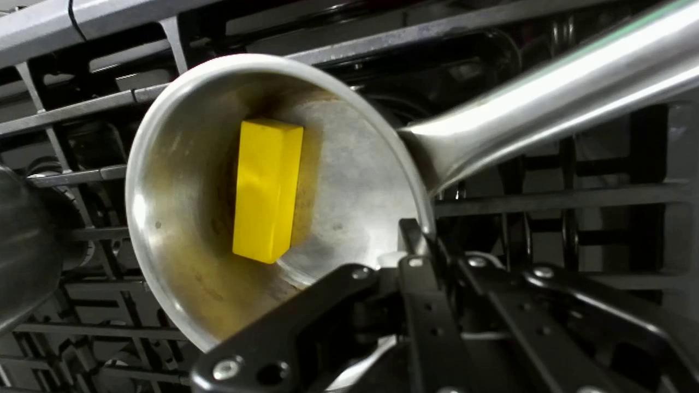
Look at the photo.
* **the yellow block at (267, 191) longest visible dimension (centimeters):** 8.3
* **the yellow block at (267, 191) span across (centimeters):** 3.4
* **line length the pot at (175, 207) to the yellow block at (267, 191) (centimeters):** 5.2
